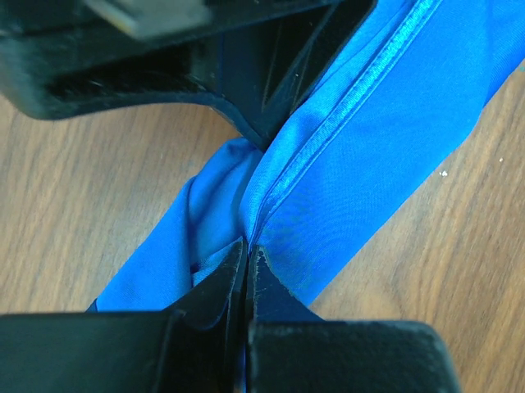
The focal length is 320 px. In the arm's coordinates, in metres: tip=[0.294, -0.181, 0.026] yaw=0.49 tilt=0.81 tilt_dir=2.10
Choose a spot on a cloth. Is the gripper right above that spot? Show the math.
Cloth: pixel (404, 94)
Where the gripper would land: (252, 246)
Error right in the image: about 0.070 m
Error up in the image: about 0.072 m
Image right, in the arm's axes = (cos(yaw), sin(yaw)) = (cos(0.49), sin(0.49)) = (0.882, 0.471)
Image up, in the arm's axes = (-sin(yaw), cos(yaw)) = (-0.471, 0.882)
Move = error right * image right + error up * image up = 0.070 * (0.882, 0.471) + 0.072 * (-0.471, 0.882) = (0.028, 0.096) m
New position = tip + move = (0.294, -0.181) + (0.028, 0.096) = (0.322, -0.085) m
Distance to move = sqrt(0.028^2 + 0.096^2) = 0.100 m
Lined up (within 0.02 m)? 0.100 >= 0.02, so no
